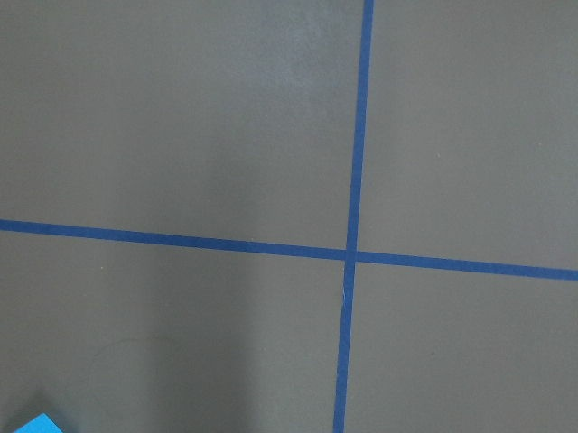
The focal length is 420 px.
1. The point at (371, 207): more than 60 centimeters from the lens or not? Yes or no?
no
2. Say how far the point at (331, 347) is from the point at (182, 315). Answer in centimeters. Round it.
15 centimeters
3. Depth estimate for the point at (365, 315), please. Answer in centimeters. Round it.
41 centimeters
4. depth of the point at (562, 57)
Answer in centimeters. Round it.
45 centimeters
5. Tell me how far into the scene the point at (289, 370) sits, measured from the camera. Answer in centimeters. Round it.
40 centimeters
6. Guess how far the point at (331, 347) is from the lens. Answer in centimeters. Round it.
40 centimeters
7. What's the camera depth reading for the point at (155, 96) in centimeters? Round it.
43 centimeters
